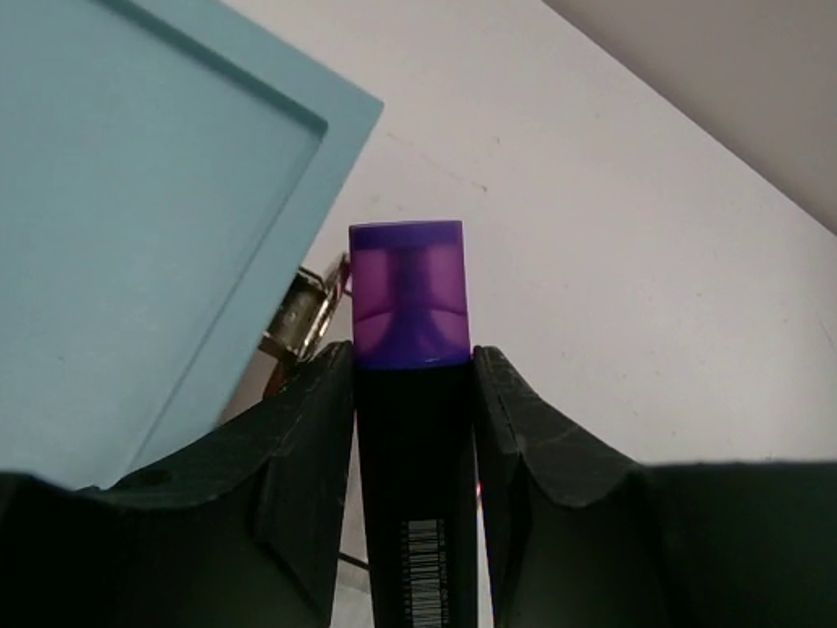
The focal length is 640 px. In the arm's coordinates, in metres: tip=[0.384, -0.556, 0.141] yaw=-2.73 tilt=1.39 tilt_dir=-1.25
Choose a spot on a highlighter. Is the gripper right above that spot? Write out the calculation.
Highlighter: pixel (414, 377)
Where the gripper would land: (411, 357)
Offset right in the image ≈ -0.004 m
Offset up in the image ≈ -0.009 m
Image right, in the arm's axes = (cos(yaw), sin(yaw)) = (cos(-2.73), sin(-2.73)) = (-0.916, -0.400)
Image up, in the arm's axes = (-sin(yaw), cos(yaw)) = (0.400, -0.916)
Move = offset right · image right + offset up · image up = -0.004 · (-0.916, -0.400) + (-0.009) · (0.400, -0.916) = (0.000, 0.010) m
Target = tip + move = (0.384, -0.556) + (0.000, 0.010) = (0.384, -0.546) m
Length of the move = √(0.000² + 0.010²) = 0.010 m
Lined up (within 0.02 m)? 0.010 < 0.02, so yes
